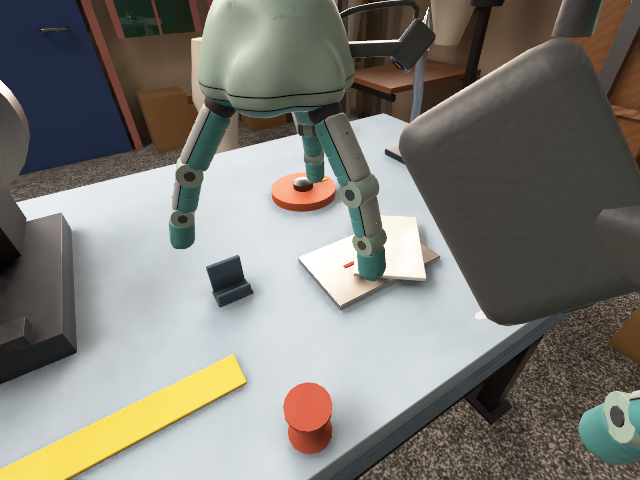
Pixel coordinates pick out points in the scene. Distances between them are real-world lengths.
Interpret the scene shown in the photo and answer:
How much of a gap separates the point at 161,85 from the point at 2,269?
3.03 m

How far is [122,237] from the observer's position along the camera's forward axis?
704 millimetres

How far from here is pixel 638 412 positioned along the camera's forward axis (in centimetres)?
10.5

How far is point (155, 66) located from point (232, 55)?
3440 millimetres

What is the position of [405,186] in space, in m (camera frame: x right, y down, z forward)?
(0.212, -0.133, 0.843)

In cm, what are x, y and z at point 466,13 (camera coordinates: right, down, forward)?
(93.5, -144.6, 216.6)

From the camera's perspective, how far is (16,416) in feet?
1.37

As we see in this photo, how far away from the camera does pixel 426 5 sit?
8.655ft

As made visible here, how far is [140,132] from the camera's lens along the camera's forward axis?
3179 millimetres

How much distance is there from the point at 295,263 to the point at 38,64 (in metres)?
2.98

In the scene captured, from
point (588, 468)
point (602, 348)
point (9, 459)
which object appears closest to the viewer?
point (9, 459)

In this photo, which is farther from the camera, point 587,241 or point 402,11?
point 402,11

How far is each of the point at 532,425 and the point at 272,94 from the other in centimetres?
138.9

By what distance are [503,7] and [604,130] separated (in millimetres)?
2850

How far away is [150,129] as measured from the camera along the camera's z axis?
114.07 inches

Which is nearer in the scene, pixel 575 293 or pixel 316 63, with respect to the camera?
pixel 575 293

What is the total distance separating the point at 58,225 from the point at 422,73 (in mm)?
782

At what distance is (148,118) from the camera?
2.80 metres

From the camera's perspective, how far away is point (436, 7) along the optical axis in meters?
2.19

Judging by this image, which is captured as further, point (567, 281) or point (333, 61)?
point (333, 61)

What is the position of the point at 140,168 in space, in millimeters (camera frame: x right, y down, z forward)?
(-1456, -580, 2752)

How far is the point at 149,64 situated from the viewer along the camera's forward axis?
2.94 metres

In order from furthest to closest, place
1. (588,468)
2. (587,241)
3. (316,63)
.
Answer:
(588,468) → (316,63) → (587,241)
